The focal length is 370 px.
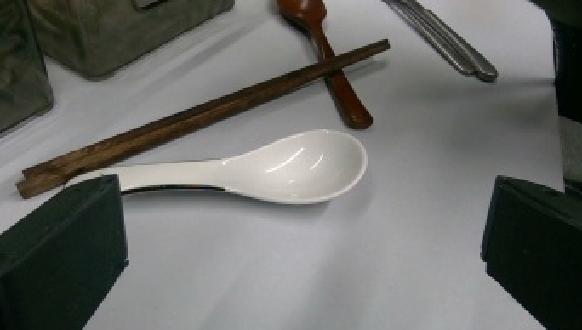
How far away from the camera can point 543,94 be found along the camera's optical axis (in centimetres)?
30.3

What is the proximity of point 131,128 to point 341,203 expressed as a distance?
116mm

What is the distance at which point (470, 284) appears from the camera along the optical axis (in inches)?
6.67

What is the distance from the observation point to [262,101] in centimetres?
21.9

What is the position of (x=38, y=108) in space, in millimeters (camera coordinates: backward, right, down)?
(-180, -129, -29)

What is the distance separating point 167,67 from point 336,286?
0.168m

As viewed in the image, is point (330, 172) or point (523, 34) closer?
point (330, 172)

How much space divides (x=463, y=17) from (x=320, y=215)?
313mm

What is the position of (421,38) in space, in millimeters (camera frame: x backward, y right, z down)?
(-332, 114, -112)

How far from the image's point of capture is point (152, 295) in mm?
136

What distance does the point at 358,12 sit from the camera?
34.2 centimetres

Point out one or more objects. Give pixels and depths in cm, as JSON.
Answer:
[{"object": "dark wooden spoon", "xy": [319, 36], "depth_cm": 27.4}, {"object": "white ceramic spoon", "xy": [293, 164], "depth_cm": 18.1}]

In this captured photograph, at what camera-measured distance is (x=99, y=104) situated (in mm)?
197

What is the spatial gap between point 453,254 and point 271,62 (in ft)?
0.547

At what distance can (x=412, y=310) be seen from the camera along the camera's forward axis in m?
0.155

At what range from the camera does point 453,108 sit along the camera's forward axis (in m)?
0.265

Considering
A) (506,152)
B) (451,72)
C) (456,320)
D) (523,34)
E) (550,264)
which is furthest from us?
(523,34)

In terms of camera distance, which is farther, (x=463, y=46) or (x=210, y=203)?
(x=463, y=46)
